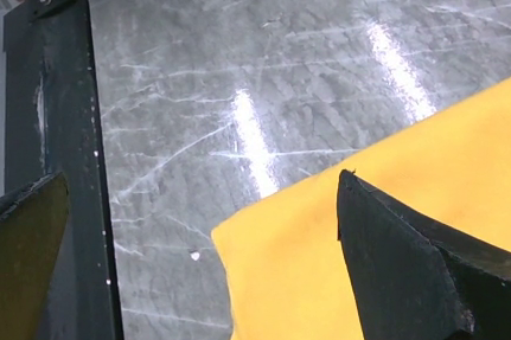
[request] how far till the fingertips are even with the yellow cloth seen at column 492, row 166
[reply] 68 millimeters.
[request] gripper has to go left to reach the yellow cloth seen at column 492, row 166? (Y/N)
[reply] N
